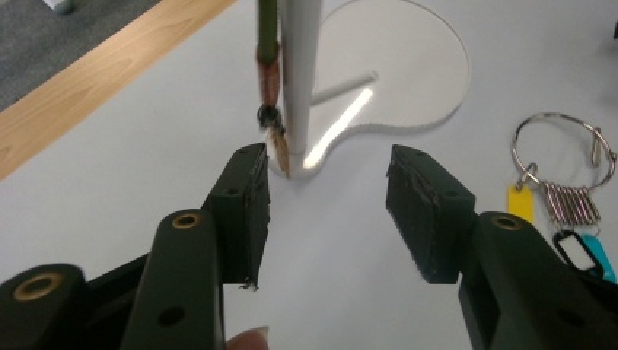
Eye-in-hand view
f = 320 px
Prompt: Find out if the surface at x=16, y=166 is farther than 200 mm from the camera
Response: yep

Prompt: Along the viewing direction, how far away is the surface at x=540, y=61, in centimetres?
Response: about 35.5 cm

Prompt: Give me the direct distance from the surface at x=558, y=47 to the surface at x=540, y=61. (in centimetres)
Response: about 3.6 cm

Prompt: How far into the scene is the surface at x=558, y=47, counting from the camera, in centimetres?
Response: about 36.4 cm

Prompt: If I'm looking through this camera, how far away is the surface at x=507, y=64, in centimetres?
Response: about 35.0 cm

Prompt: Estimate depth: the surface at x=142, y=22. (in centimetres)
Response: about 36.2 cm

